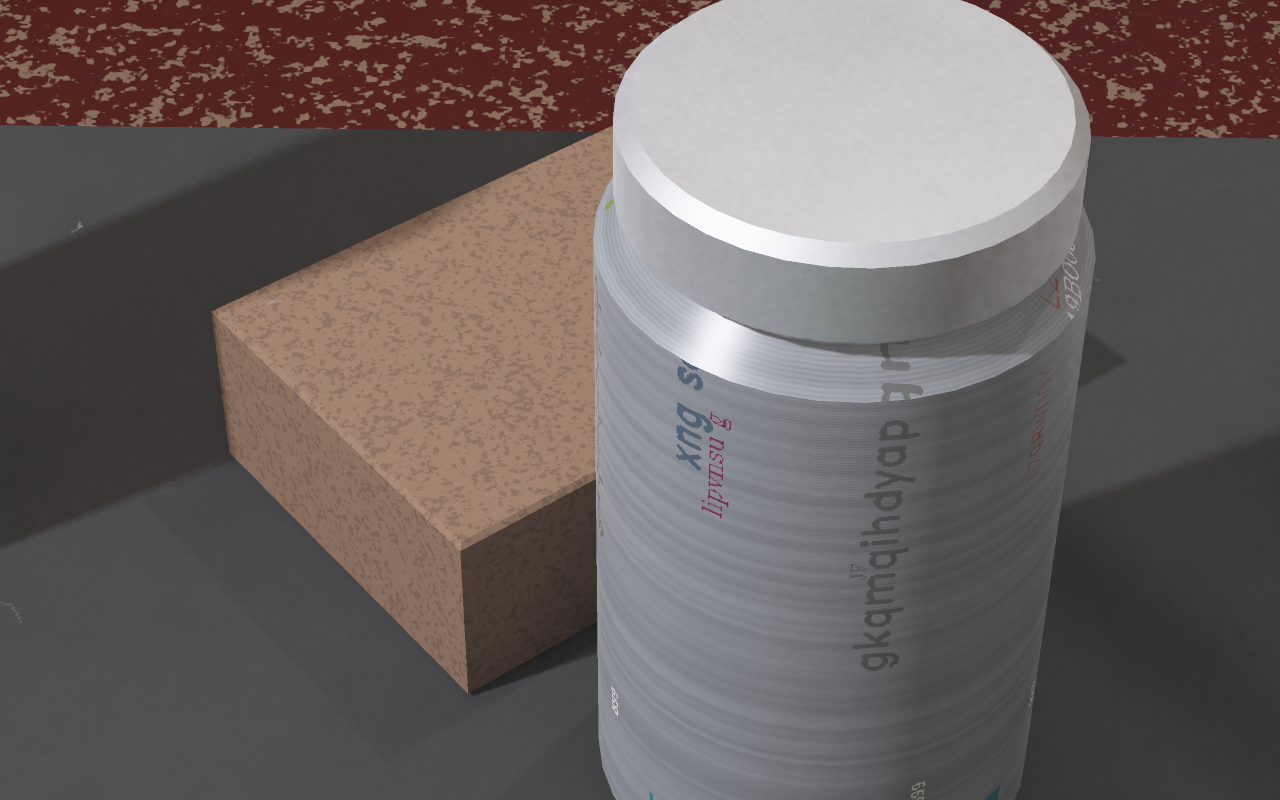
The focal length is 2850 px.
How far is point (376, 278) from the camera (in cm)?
45.0
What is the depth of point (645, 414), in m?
0.346
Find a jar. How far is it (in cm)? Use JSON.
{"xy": [833, 399], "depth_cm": 32.9}
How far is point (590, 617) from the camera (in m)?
0.436
